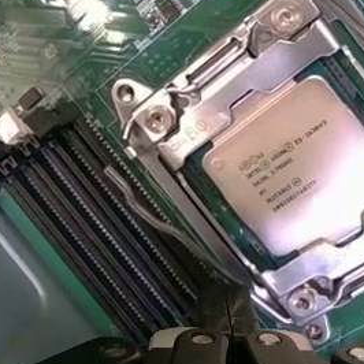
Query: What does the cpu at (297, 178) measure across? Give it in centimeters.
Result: Looks like 4.3 centimeters.
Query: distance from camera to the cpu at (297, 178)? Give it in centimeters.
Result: It's 15.2 centimeters away.
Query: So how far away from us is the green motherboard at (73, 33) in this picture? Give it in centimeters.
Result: Looks like 16.5 centimeters.
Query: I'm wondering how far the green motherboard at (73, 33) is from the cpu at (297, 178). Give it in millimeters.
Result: About 80 millimeters.
